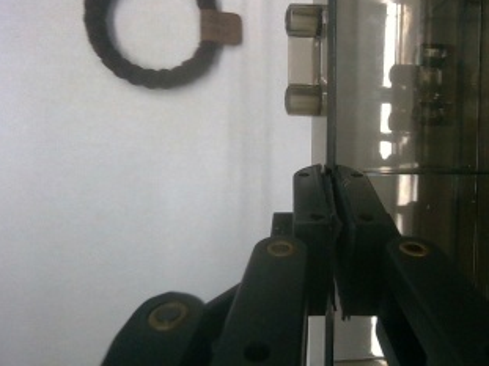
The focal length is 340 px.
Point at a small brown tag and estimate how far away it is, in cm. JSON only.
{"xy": [220, 24], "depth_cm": 15.3}
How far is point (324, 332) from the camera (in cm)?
8.6
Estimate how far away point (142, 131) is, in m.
0.15
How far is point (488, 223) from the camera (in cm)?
16.4
